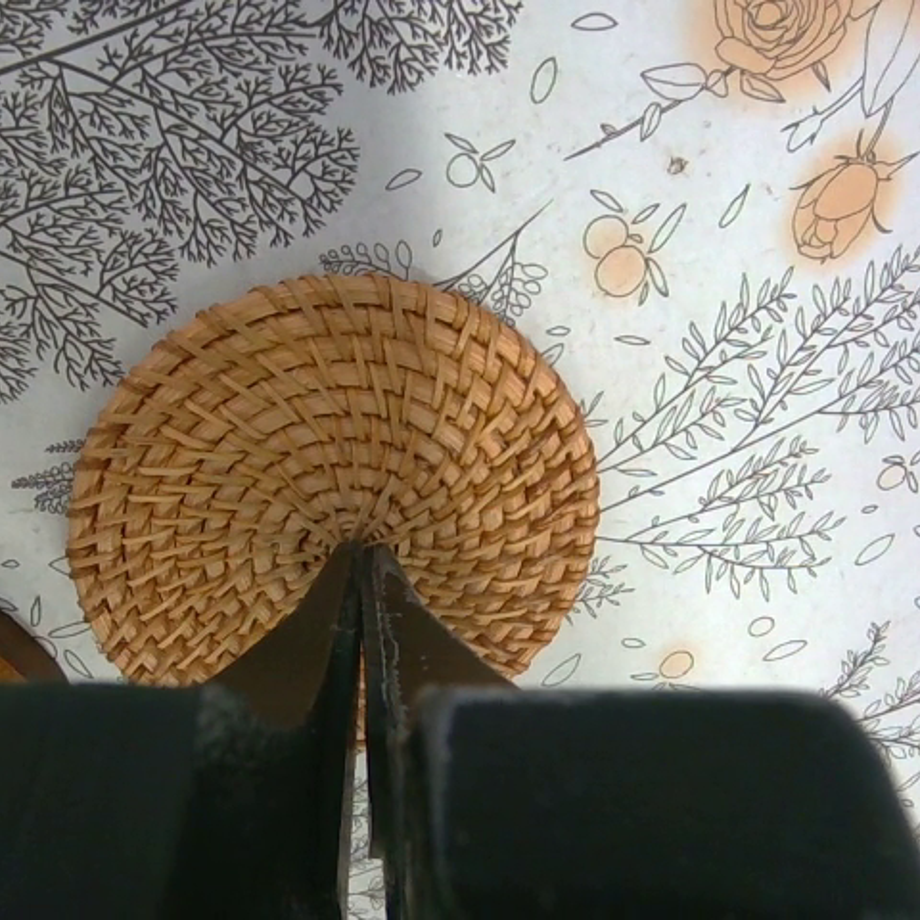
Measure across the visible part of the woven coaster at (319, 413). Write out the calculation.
Physical size ≈ 10.2 cm
Edges: (74, 484), (595, 472)
Apparent size = √((595 − 74)² + (484 − 472)²) = 521 px
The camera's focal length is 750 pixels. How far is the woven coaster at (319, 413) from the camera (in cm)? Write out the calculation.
Depth = focal length × physical size / apparent size = 750 × 10.2 / 521 = 14.7 cm
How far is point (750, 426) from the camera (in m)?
0.160
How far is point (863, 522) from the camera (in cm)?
17.4
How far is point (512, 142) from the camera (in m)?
0.132
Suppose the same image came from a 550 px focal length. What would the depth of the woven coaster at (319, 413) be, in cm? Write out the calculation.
Depth = focal length × physical size / apparent size = 550 × 10.2 / 521 = 10.8 cm
